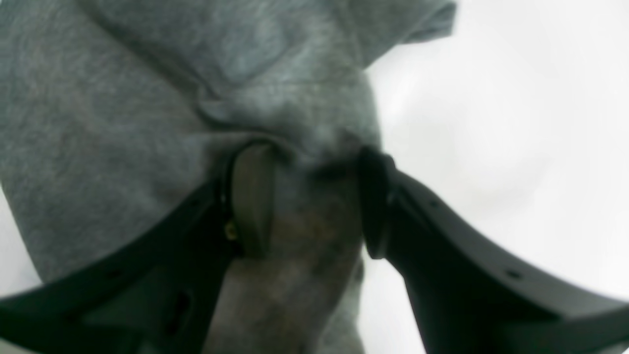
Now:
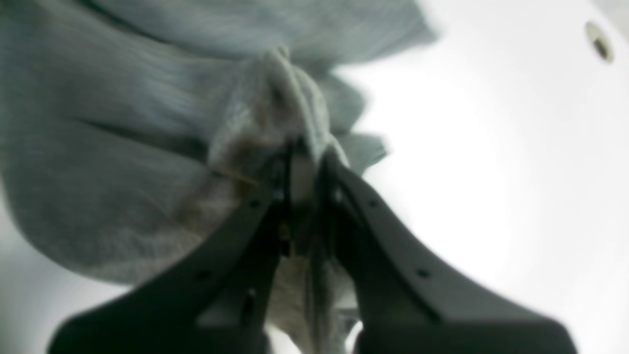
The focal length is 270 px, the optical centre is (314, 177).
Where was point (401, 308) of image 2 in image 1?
on the gripper
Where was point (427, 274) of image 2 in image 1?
on the gripper
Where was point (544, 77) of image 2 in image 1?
out of view
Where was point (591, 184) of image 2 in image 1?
out of view
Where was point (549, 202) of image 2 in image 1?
out of view
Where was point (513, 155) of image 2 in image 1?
out of view
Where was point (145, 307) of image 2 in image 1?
on the gripper
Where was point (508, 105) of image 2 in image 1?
out of view
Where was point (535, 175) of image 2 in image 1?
out of view
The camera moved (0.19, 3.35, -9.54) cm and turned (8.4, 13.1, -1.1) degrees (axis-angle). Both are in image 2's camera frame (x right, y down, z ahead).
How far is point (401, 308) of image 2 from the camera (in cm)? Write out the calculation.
Same point in image 1: it moves with the camera, so can't triangulate
Depth ≈ 5.9 cm
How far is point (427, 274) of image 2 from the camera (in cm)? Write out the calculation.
Same point in image 1: it moves with the camera, so can't triangulate
Depth ≈ 5.8 cm
